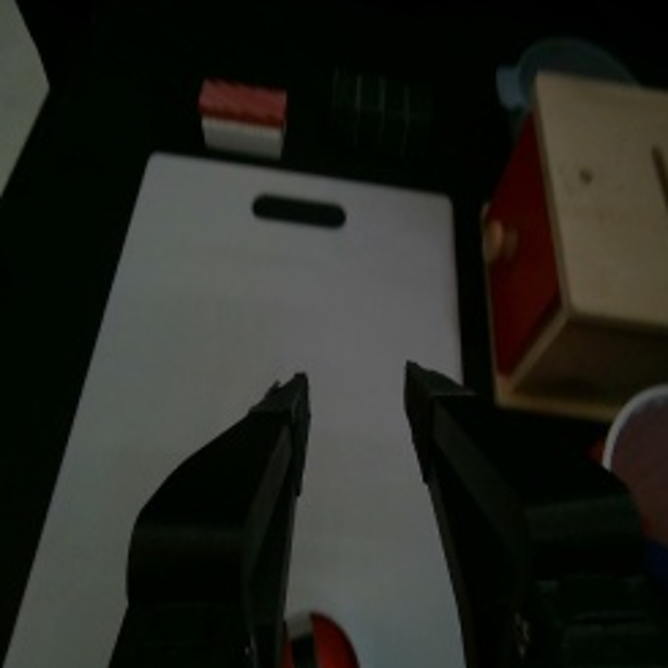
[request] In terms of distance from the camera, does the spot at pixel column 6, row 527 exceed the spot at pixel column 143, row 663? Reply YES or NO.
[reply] YES
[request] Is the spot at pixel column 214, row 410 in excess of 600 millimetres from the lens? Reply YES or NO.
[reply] NO
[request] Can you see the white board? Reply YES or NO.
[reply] YES
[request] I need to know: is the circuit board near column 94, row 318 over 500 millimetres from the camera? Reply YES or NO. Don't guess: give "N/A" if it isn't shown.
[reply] N/A
